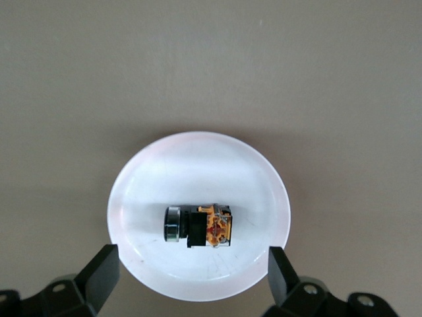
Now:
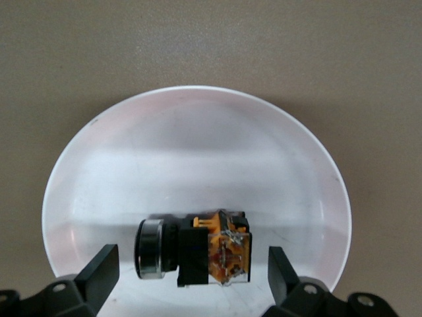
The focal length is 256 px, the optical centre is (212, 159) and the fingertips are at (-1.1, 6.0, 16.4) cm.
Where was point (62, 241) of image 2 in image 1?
[116, 219]
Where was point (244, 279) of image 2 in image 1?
[226, 244]
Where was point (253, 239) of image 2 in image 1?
[233, 219]
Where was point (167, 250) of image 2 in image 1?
[183, 224]
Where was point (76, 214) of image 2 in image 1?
[125, 202]
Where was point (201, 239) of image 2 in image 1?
[202, 218]
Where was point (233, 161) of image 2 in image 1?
[223, 174]
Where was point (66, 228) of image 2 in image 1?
[118, 211]
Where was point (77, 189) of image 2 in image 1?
[127, 186]
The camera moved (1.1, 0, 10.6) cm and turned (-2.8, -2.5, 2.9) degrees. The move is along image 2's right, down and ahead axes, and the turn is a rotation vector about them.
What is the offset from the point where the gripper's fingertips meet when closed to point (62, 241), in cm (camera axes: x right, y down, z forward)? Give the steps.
In image 1: (116, 219)
Lens distortion: small
With the camera's turn undone = (116, 219) rotated by (2.8, 2.5, -2.9) degrees = (132, 210)
Parallax in x = 132 - 62 = 70 px
Pixels from centre = 132 - 212 = -80 px
Depth = (focal length × move right - pixels from centre × move ahead) / parallax = (256 × 1.1 - (-80) × 10.6) / 70 = (281.6 - (-848)) / 70 = 1129.6 / 70 = 16.1 cm
Right of the camera ≈ -9.6 cm
Down from the camera ≈ 5.2 cm
From the fingertips = (right, down, depth) - fingertips = (-9.6, 5.2, 16.1) - (-1.1, 6.0, 16.4) = (-8.5, -0.8, -0.3) cm
Between the fingers? no
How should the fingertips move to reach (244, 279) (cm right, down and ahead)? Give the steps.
In image 1: (226, 244)
Lens distortion: small
With the camera's turn undone = (226, 244) rotated by (2.8, 2.5, -2.9) degrees = (241, 230)
Parallax in y = 230 - 279 = -49 px
Pixels from centre = 230 - 159 = 71 px
Depth = (focal length × move down - pixels from centre × move ahead) / parallax = (256 × 0 - 71 × 10.6) / (-49) = (0 - 752.6) / (-49) = -752.6 / (-49) = 15.4 cm
Right of the camera = (x - centre x) × depth / focal length = (244 - 212) × 15.4 / 256 = 1.9 cm
Down from the camera = (y - centre y) × depth / focal length = (279 - 159) × 15.4 / 256 = 7.2 cm
From the fingertips = (right, down, depth) - fingertips = (1.9, 7.2, 15.4) - (-1.1, 6.0, 16.4) = (3.0, 1.2, -1.0) cm
Between the fingers? maybe
